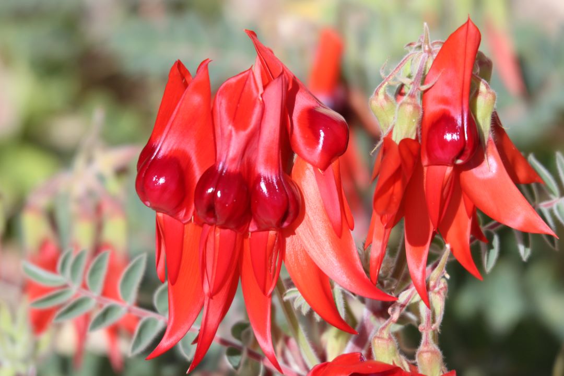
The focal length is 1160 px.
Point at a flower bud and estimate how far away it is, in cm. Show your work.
Position in the image: (483, 108)
Endpoints: (483, 79), (483, 144)
Size in pixels = 144 - 79 = 65 px
Actual size ~ 1.9 cm
Distance from the camera = focal length * actual size / size in pixels = 1160 * 1.9 / 65 = 33.9 cm
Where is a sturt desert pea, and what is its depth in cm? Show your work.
Position in the image: (449, 165)
Endpoints: (427, 303), (472, 23)
Size in pixels = sqrt((472 - 427)**2 + (303 - 23)**2) = 284 px
Actual size ~ 8.3 cm
Distance from the camera = focal length * actual size / size in pixels = 1160 * 8.3 / 284 = 33.9 cm
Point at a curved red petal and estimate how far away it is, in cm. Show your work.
Position in the image: (179, 153)
Endpoints: (159, 211), (207, 60)
Size in pixels = sqrt((207 - 159)**2 + (211 - 60)**2) = 158 px
Actual size ~ 4.6 cm
Distance from the camera = focal length * actual size / size in pixels = 1160 * 4.6 / 158 = 33.8 cm
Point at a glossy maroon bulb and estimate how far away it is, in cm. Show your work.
Position in the image: (223, 199)
Endpoints: (206, 170), (240, 230)
Size in pixels = sqrt((240 - 206)**2 + (230 - 170)**2) = 69 px
Actual size ~ 2.0 cm
Distance from the camera = focal length * actual size / size in pixels = 1160 * 2.0 / 69 = 33.6 cm
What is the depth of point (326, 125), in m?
0.337
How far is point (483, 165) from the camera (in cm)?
34.5
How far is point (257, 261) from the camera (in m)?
0.336
